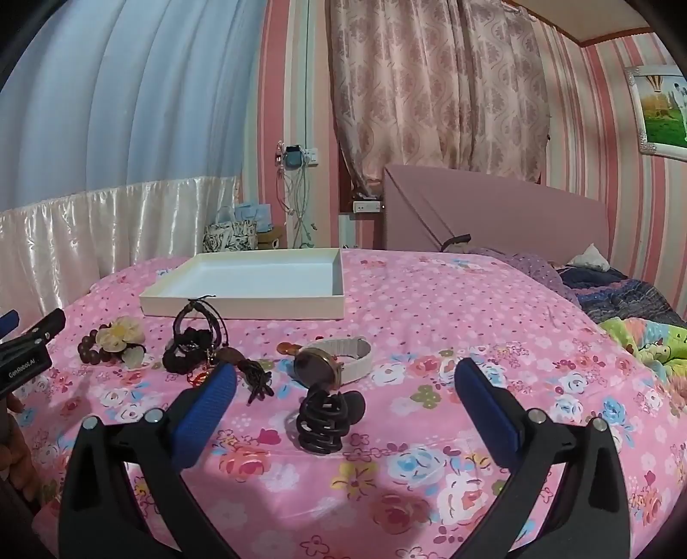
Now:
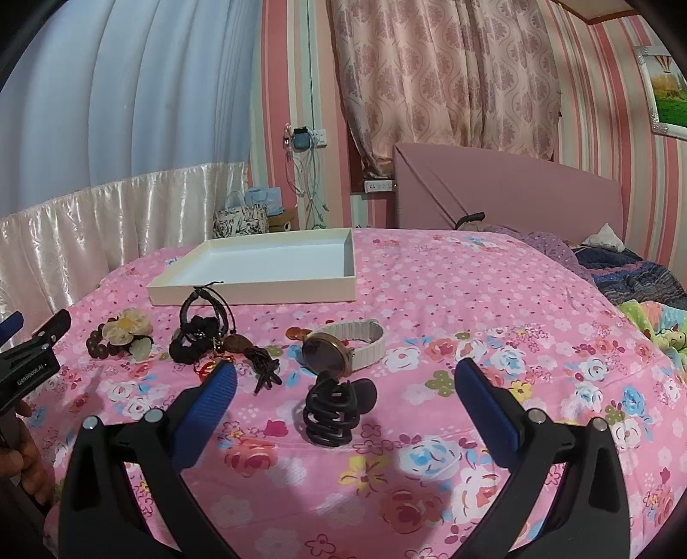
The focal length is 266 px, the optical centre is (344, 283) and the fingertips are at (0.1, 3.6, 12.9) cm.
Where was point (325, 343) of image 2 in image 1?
[316, 358]
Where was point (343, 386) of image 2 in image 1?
[333, 398]
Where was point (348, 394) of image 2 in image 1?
[338, 404]
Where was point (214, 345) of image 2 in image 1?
[207, 356]
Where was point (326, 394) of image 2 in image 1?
[317, 405]
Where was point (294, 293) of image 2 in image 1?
[283, 310]
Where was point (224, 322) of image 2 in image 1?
[217, 335]
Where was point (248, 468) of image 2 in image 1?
[242, 473]
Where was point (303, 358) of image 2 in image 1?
[294, 371]
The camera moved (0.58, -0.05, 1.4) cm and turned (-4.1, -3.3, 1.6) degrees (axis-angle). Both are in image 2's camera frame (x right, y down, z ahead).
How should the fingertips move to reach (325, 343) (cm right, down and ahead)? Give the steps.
Match in image 1: (316, 358)
Lens distortion: small
Corrected for the turn = (316, 358) rotated by (4.1, 3.3, -1.6) degrees = (334, 338)
Disparity in x = 334 − 325 = 9 px, too small to triangulate
Estimated depth ≈ 21.2 cm
Right of the camera = (x − centre x) × depth ÷ focal length = (325 − 344) × 21.2 ÷ 266 = -1.5 cm
Down from the camera = (y − centre y) × depth ÷ focal length = (343 − 283) × 21.2 ÷ 266 = 4.8 cm
From the fingertips = (right, down, depth) − fingertips = (-1.5, 4.8, 21.2) − (0.1, 3.6, 12.9) = (-1.6, 1.2, 8.3) cm
Between the fingers? no
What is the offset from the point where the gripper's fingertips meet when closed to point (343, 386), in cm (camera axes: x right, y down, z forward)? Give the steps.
Match in image 1: (333, 398)
Lens distortion: too large to triangulate
Estimated depth ≈ 15.4 cm
Right of the camera ≈ -0.1 cm
Down from the camera ≈ 6.3 cm
From the fingertips = (right, down, depth) − fingertips = (-0.1, 6.3, 15.4) − (0.1, 3.6, 12.9) = (-0.2, 2.7, 2.5) cm
Between the fingers? no
